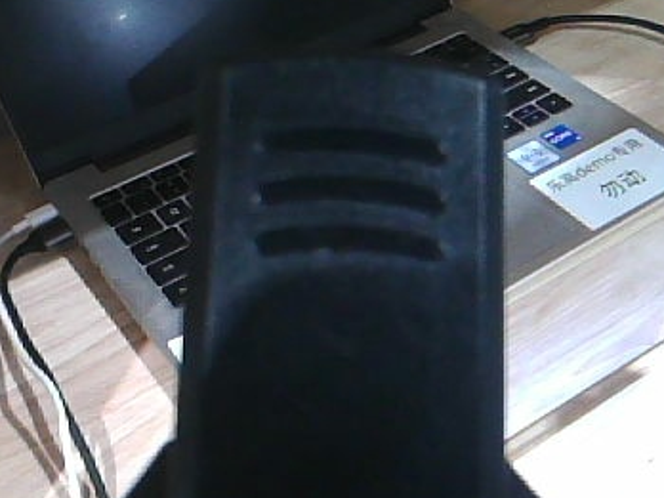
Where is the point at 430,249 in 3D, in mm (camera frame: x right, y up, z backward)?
(10, 0, -94)

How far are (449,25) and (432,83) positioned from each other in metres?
0.568

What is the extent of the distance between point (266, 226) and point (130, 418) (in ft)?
1.202

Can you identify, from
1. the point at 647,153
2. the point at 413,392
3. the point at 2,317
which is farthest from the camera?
the point at 647,153

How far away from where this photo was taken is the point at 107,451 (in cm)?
42.6

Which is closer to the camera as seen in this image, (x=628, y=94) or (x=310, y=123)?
(x=310, y=123)

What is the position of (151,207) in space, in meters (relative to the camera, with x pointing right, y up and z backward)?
(-0.102, 0.024, -0.532)

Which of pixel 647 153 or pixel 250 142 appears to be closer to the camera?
pixel 250 142

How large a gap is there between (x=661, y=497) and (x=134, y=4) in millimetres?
630

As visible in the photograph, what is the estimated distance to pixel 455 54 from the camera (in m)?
0.616

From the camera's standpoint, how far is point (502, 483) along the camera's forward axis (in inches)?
3.64

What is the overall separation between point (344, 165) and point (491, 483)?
3.5 centimetres

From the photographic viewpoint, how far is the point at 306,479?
8.9 centimetres

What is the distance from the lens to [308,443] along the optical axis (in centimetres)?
9.0

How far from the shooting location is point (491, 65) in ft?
1.980

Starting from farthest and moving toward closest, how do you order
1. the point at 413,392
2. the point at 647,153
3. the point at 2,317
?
the point at 647,153 → the point at 2,317 → the point at 413,392

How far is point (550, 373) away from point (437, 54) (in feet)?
0.720

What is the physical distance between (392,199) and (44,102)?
488 mm

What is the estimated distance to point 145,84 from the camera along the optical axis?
1.857 feet

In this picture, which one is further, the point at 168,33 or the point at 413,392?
the point at 168,33

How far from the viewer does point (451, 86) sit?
98mm

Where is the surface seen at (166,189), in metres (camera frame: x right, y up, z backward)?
(-0.095, 0.034, -0.542)

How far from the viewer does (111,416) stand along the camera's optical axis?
0.441m
